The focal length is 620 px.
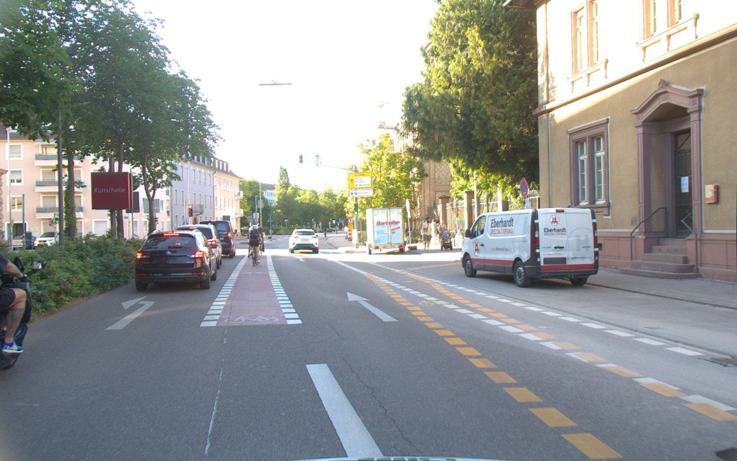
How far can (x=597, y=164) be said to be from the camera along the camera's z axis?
70.3ft

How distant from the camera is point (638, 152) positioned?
18653 mm

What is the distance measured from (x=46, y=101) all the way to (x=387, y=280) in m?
10.0

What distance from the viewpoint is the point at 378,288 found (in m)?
16.2

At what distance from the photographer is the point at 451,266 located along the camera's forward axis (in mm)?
23844

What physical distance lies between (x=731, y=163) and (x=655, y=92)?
11.3 ft

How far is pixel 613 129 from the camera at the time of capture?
20021 mm

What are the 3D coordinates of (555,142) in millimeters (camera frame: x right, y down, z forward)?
(6998, -3110, 23983)

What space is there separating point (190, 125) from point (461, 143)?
11.5m

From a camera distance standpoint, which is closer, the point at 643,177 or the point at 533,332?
the point at 533,332

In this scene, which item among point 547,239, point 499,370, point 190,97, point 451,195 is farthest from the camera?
point 451,195

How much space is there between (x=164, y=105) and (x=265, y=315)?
1111 cm

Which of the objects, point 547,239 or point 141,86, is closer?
point 547,239

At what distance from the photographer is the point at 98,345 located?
326 inches

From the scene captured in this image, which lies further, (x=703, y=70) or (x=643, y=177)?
(x=643, y=177)

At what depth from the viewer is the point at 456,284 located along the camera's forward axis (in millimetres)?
16984

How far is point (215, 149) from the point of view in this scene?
86.9ft

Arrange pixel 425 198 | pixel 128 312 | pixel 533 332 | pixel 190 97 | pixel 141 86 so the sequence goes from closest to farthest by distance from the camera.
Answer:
pixel 533 332 → pixel 128 312 → pixel 141 86 → pixel 190 97 → pixel 425 198

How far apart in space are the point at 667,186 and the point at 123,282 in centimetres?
1582

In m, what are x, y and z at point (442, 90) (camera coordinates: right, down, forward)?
(2.81, -5.42, 25.86)

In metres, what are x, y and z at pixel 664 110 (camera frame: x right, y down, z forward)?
(8.34, -3.20, 17.84)

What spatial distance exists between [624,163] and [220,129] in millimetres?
20022

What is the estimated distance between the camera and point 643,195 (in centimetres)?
1840
